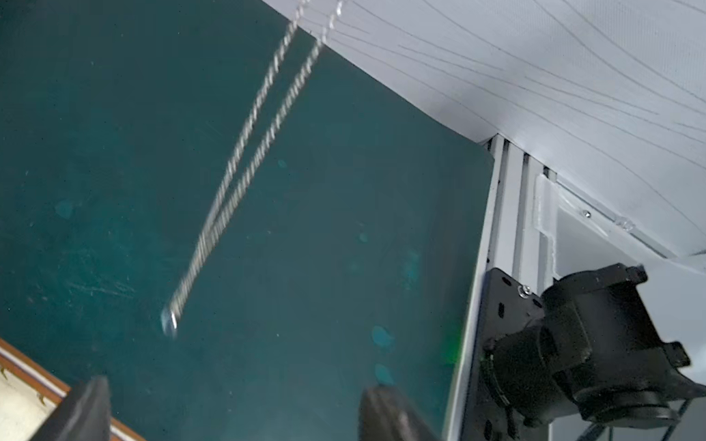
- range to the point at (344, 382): 39cm
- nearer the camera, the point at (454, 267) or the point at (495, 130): The point at (454, 267)
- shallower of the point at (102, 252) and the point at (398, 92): The point at (102, 252)
